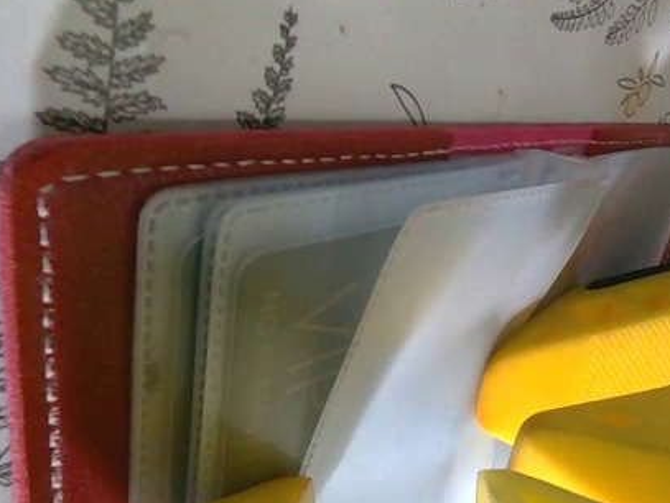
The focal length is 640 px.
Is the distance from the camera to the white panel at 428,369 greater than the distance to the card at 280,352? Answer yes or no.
Yes
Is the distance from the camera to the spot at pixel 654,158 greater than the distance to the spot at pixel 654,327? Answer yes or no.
Yes
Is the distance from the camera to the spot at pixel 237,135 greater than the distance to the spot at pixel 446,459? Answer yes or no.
No
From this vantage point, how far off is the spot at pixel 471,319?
About 4.3 inches
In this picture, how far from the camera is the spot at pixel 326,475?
About 4.0 inches
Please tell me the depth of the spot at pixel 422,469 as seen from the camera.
About 4.8 inches
